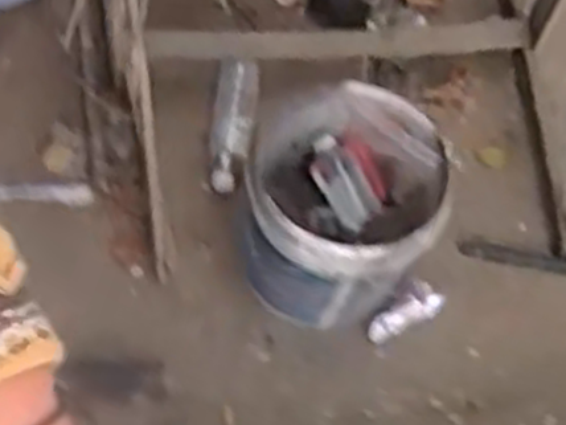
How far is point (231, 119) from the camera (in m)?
1.613
